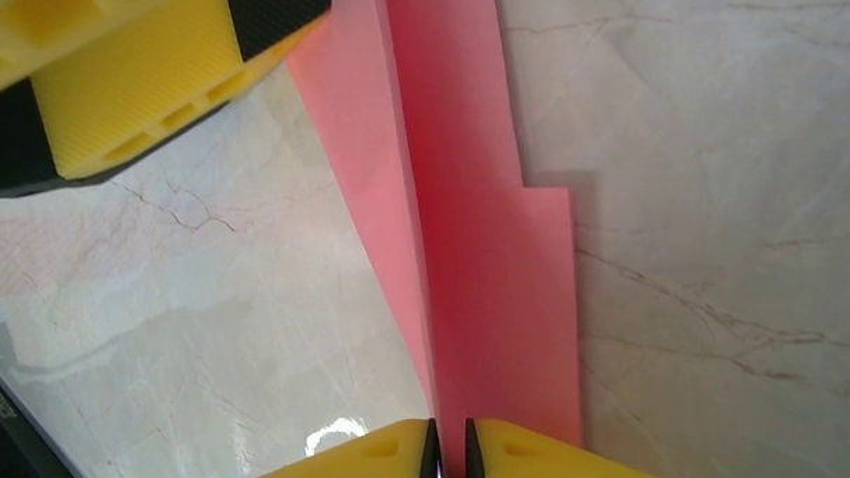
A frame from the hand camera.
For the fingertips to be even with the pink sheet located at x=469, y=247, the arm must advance 0.7 in.
